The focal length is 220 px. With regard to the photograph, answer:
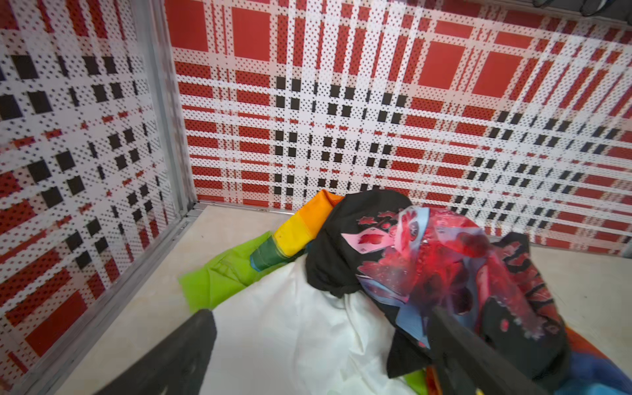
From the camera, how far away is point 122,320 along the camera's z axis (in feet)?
0.970

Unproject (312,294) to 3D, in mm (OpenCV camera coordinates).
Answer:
(-11, 126, 301)

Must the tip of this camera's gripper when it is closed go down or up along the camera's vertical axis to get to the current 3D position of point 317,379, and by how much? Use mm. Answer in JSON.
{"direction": "down", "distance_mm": 128}

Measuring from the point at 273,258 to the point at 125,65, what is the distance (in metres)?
0.382

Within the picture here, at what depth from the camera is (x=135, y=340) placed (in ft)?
0.911

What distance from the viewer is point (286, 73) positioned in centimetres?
43.9

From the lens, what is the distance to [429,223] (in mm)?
256

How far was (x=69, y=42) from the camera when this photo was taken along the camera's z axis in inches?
10.97

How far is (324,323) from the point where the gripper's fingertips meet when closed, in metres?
0.202

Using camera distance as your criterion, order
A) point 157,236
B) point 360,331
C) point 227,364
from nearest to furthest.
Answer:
point 227,364 → point 360,331 → point 157,236

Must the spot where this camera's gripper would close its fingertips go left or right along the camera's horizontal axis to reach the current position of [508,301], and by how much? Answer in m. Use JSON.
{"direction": "right", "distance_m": 0.158}

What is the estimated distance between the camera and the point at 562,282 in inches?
18.51

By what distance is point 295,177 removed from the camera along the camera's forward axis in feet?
1.821

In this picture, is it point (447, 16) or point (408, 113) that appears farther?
point (408, 113)

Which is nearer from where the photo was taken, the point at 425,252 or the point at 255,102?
the point at 425,252

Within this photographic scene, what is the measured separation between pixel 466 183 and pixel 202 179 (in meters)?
0.661

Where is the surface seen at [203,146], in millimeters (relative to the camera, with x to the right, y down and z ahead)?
(-268, -104, 509)

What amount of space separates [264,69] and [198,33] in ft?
0.418

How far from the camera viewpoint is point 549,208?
0.584 metres

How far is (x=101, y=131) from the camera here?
33.4 centimetres

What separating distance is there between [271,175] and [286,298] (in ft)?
1.040

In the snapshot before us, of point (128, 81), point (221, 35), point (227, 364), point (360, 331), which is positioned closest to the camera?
point (227, 364)

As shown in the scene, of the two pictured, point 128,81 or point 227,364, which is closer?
point 227,364

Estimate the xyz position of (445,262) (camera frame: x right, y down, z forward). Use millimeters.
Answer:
(133, 67, 236)

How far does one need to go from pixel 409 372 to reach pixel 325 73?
1.492ft

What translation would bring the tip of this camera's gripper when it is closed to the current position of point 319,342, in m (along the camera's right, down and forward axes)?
(0.000, 0.107, 0.161)

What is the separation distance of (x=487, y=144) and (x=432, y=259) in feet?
1.360
